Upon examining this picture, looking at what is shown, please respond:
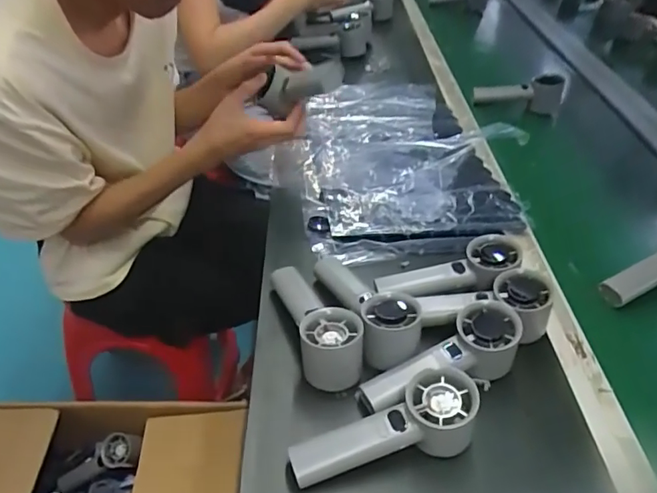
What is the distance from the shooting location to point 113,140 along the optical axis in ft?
2.35

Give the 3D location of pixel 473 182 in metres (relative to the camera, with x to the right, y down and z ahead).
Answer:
(0.204, -0.088, 0.728)

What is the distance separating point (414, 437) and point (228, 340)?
3.592ft

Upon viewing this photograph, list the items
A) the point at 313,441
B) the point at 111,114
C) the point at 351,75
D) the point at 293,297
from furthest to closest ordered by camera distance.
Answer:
the point at 351,75 > the point at 111,114 > the point at 293,297 > the point at 313,441

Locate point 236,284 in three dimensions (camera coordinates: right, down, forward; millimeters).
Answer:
(-158, 67, 873)

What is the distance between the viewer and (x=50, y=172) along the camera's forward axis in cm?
62.2

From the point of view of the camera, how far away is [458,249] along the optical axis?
62.4 centimetres

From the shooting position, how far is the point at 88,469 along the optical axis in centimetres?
89.7

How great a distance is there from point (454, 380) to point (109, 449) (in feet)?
2.32

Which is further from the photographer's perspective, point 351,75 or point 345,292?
point 351,75

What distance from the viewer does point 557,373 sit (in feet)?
1.76

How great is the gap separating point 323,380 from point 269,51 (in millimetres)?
459

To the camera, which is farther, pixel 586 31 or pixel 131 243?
pixel 586 31

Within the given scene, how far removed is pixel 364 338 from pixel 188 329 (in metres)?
0.56

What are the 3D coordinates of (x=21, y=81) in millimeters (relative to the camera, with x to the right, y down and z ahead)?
(-330, -176, 551)

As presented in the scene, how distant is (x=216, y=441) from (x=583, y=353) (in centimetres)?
61.3

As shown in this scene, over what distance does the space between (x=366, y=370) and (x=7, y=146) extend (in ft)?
1.54

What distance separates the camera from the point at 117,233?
0.79 metres

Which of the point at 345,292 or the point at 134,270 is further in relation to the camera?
the point at 134,270

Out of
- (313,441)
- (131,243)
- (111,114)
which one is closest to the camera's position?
(313,441)

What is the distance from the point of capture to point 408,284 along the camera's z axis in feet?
1.80

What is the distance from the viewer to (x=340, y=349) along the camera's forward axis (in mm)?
431

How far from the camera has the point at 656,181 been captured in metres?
1.58
